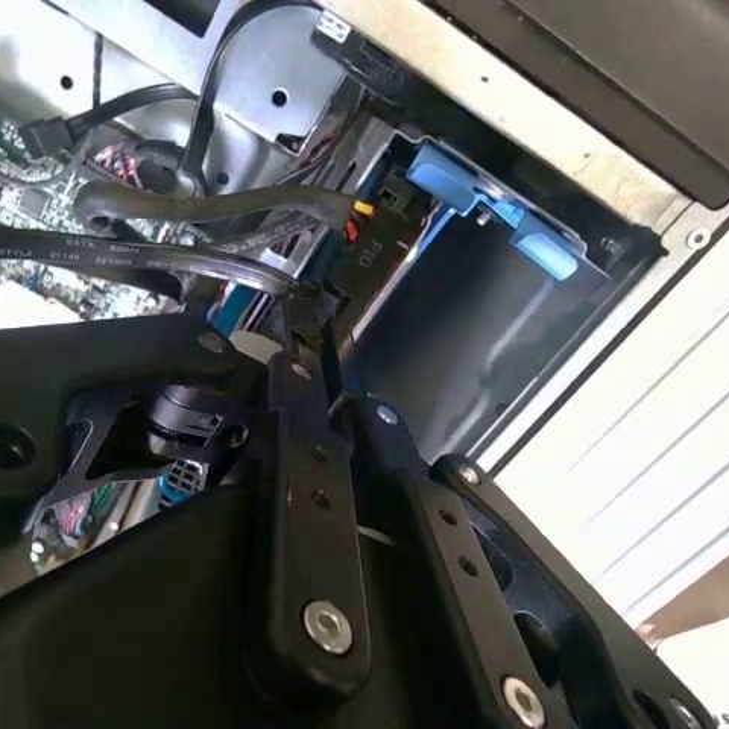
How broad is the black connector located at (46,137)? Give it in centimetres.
1.9 centimetres
